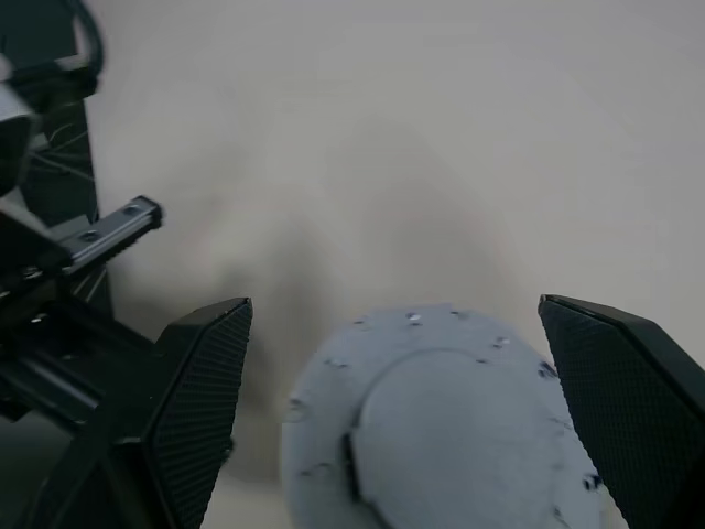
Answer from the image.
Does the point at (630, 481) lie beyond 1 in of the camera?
yes
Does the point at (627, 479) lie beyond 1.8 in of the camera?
yes
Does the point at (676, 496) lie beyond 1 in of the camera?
yes
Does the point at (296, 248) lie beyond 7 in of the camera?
yes
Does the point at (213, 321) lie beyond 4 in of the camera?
no
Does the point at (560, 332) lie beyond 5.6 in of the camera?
no
